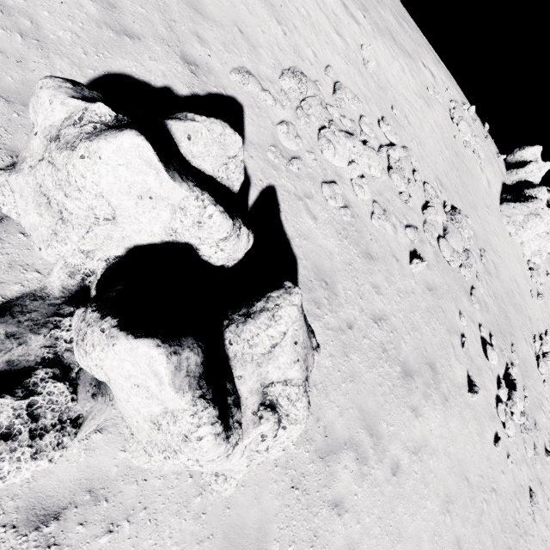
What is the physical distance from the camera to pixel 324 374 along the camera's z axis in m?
7.05

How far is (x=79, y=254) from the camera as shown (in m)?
4.22

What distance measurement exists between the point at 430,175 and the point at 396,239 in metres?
6.21

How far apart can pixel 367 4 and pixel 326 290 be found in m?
19.2

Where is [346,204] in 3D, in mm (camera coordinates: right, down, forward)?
(2546, -2485, 9758)

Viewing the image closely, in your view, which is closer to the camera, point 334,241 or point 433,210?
point 334,241

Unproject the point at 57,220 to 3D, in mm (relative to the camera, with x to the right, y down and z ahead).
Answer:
(-3161, -792, 3990)

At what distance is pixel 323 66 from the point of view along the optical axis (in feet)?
37.9

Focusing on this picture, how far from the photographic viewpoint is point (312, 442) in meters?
6.32

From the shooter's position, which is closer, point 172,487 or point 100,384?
point 100,384

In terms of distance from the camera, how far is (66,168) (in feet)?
11.1

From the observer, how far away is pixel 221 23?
848cm

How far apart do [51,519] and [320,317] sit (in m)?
6.09

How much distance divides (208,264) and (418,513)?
30.7 ft

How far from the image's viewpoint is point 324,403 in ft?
22.4

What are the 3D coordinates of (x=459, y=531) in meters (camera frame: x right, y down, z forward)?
(5.97, 8.31, 8.91)

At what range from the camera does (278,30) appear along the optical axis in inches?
408

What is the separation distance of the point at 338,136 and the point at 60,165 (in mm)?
9028

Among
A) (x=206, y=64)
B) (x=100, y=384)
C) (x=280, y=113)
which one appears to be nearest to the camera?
(x=100, y=384)

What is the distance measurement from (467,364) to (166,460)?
1327 centimetres

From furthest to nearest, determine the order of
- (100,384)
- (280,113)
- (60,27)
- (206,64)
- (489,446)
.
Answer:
(489,446) > (280,113) > (206,64) > (60,27) > (100,384)

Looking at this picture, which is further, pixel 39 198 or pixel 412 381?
pixel 412 381

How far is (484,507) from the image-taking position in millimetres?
10328
